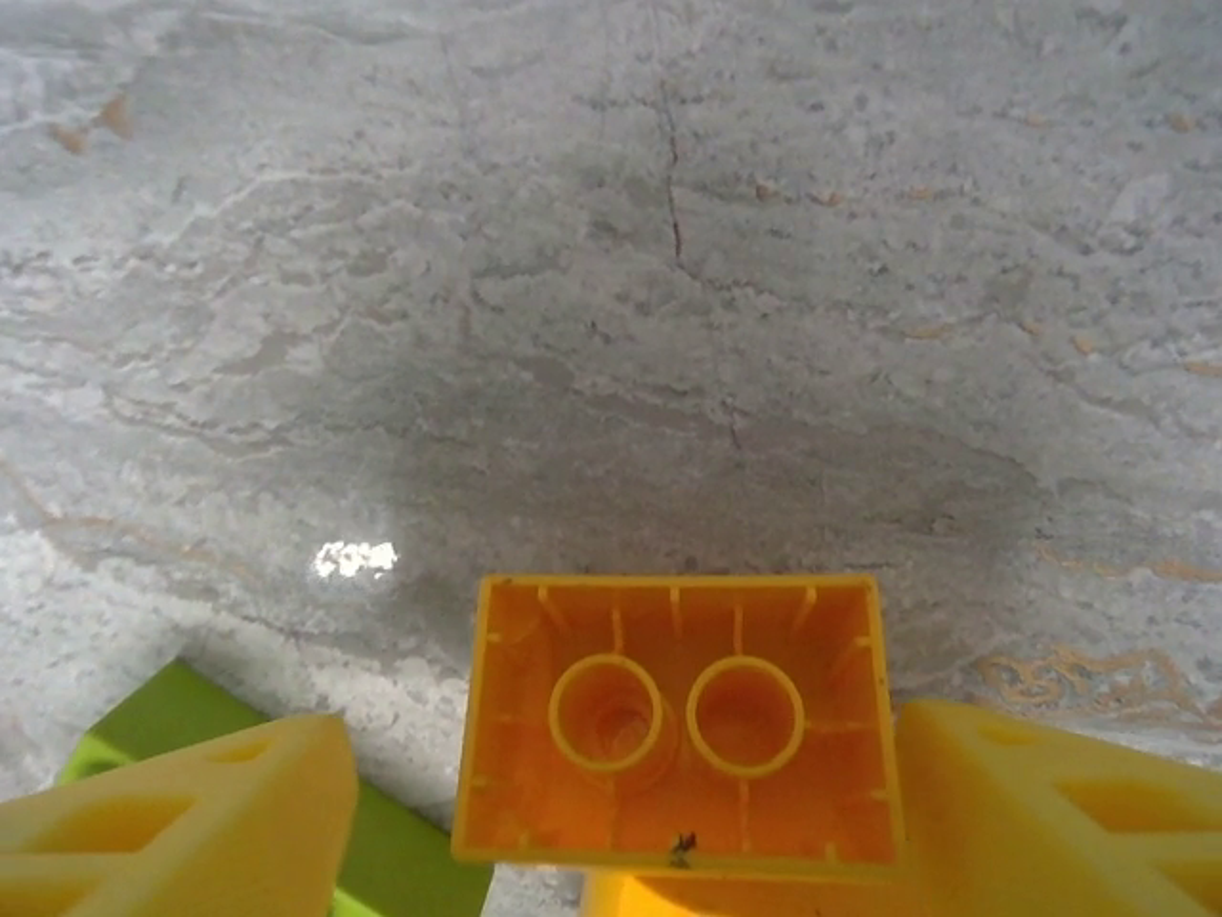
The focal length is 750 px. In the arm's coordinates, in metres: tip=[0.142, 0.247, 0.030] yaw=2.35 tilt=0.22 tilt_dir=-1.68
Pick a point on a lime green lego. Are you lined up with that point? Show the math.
Lime green lego: at (401, 874)
Spot straight below the gripper: (622, 741)
Gap right in the image ≈ -0.036 m
Gap up in the image ≈ -0.032 m
Image right, in the arm's axes = (cos(yaw), sin(yaw)) = (cos(2.35), sin(2.35)) = (-0.703, 0.711)
Image up, in the arm's axes = (-sin(yaw), cos(yaw)) = (-0.711, -0.703)
Move = gap right · image right + gap up · image up = -0.036 · (-0.703, 0.711) + (-0.032) · (-0.711, -0.703) = (0.048, -0.003) m
Goal = tip + move = (0.142, 0.247) + (0.048, -0.003) = (0.190, 0.244) m
Distance to move = √(0.048² + (-0.003)²) = 0.048 m
Lined up (within 0.02 m)? 0.048 ≥ 0.02, so no
